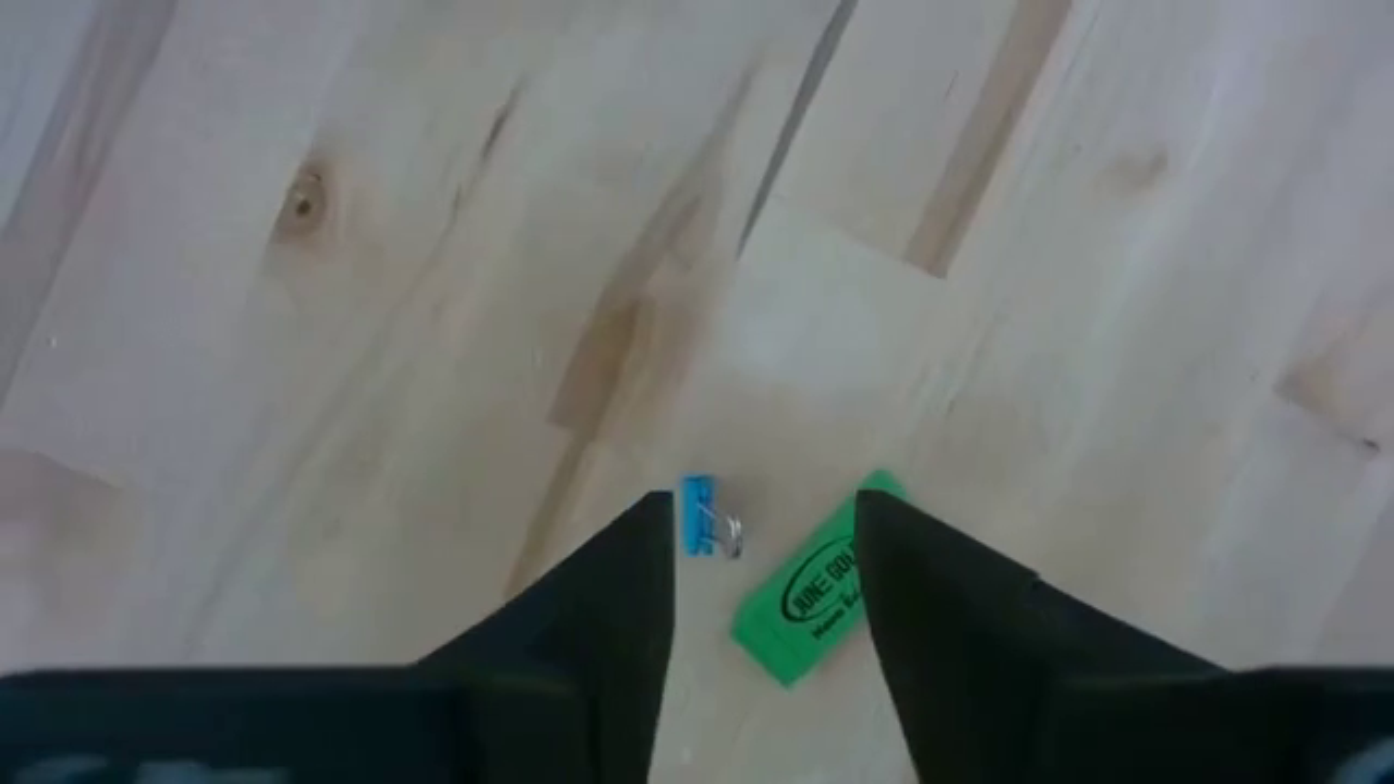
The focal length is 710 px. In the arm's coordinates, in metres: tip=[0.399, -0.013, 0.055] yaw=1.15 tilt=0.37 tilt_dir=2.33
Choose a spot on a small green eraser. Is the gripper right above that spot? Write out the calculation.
Small green eraser: at (796, 617)
Spot straight below the gripper: (724, 484)
Error right in the picture ≈ 0.015 m
Error up in the picture ≈ -0.029 m
Picture right, in the arm's axes = (cos(yaw), sin(yaw)) = (cos(1.15), sin(1.15)) = (0.408, 0.913)
Picture up, in the arm's axes = (-sin(yaw), cos(yaw)) = (-0.913, 0.408)
Move = error right * picture right + error up * picture up = 0.015 * (0.408, 0.913) + (-0.029) * (-0.913, 0.408) = (0.033, 0.002) m
Target = tip + move = (0.399, -0.013) + (0.033, 0.002) = (0.432, -0.011) m
Length of the move = sqrt(0.033^2 + 0.002^2) = 0.033 m
Lined up (within 0.02 m)? 0.033 >= 0.02, so no
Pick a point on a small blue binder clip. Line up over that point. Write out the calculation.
Small blue binder clip: at (708, 525)
Spot straight below the gripper: (724, 484)
Error right in the picture ≈ -0.004 m
Error up in the picture ≈ -0.008 m
Picture right, in the arm's axes = (cos(yaw), sin(yaw)) = (cos(1.15), sin(1.15)) = (0.408, 0.913)
Picture up, in the arm's axes = (-sin(yaw), cos(yaw)) = (-0.913, 0.408)
Move = error right * picture right + error up * picture up = -0.004 * (0.408, 0.913) + (-0.008) * (-0.913, 0.408) = (0.006, -0.007) m
Target = tip + move = (0.399, -0.013) + (0.006, -0.007) = (0.405, -0.020) m
Length of the move = sqrt(0.006^2 + (-0.007)^2) = 0.009 m
Lined up to begin with (within 0.02 m)? 0.009 < 0.02, so yes
